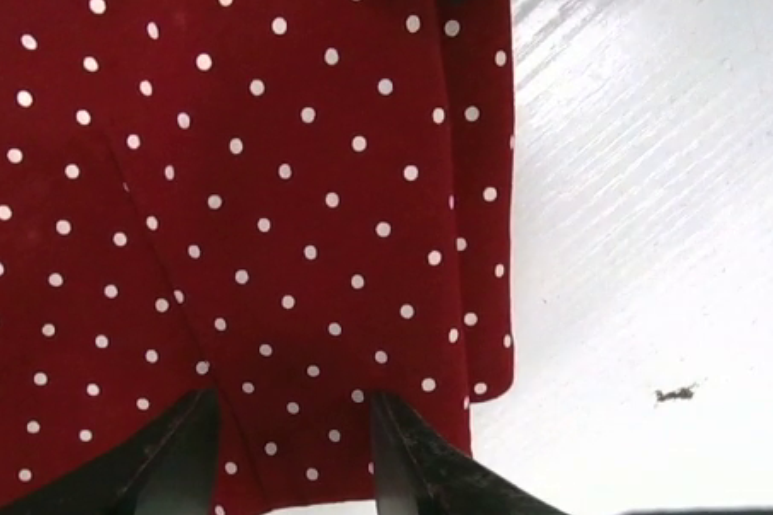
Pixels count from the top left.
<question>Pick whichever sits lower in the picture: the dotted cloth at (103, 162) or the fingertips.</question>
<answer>The fingertips.</answer>
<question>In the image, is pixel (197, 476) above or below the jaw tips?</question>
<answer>Below.</answer>
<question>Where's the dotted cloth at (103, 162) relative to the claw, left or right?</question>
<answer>Left.</answer>
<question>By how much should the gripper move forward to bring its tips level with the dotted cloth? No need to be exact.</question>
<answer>About 40 millimeters.</answer>
